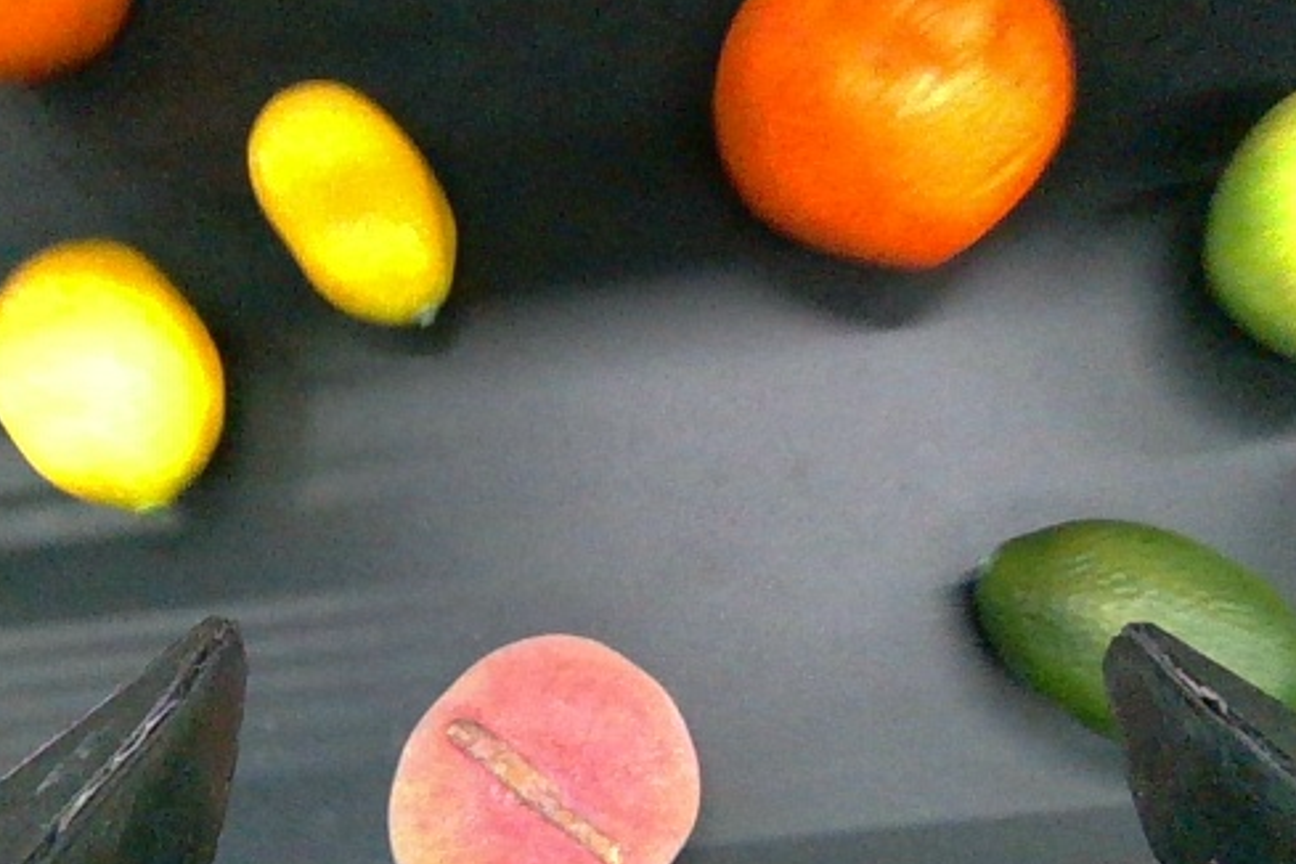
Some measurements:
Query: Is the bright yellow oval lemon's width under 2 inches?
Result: No
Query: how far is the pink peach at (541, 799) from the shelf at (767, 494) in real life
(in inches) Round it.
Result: 4 inches
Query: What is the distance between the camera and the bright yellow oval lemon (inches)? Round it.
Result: 11 inches
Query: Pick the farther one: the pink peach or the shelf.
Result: The shelf
